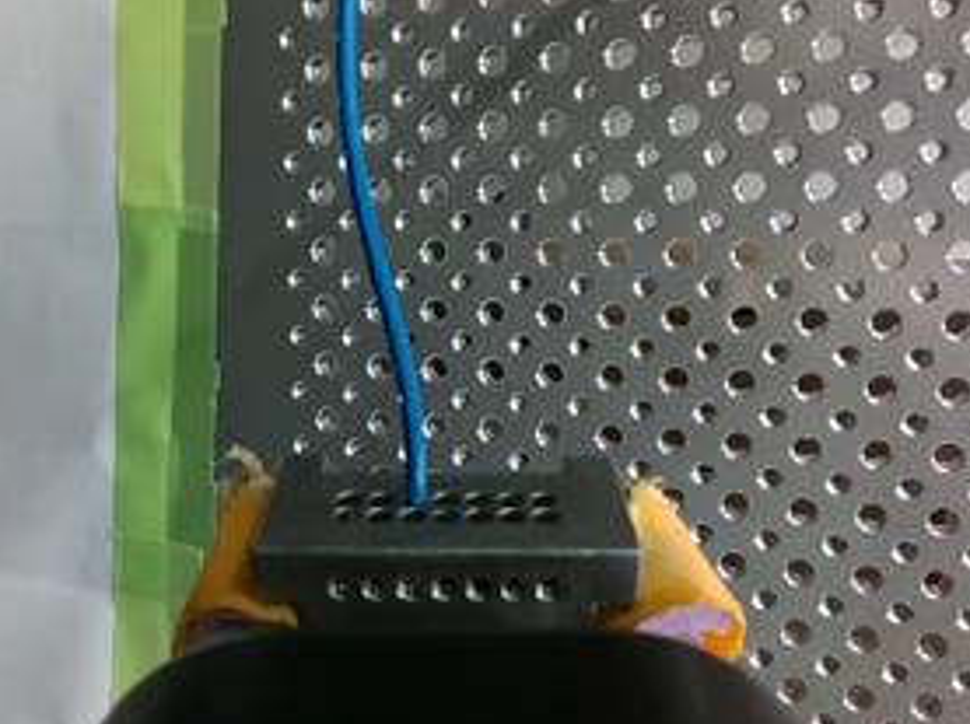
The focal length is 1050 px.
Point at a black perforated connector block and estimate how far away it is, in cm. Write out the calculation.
Location: (502, 557)
Endpoints: (257, 545), (635, 545)
Span in pixels = 635 - 257 = 378 px
True span ~ 4.0 cm
Distance = focal length * true span / span in pixels = 1050 * 4.0 / 378 = 11.1 cm
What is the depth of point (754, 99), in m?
0.315
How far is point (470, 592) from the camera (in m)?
0.110
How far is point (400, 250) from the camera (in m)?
0.356
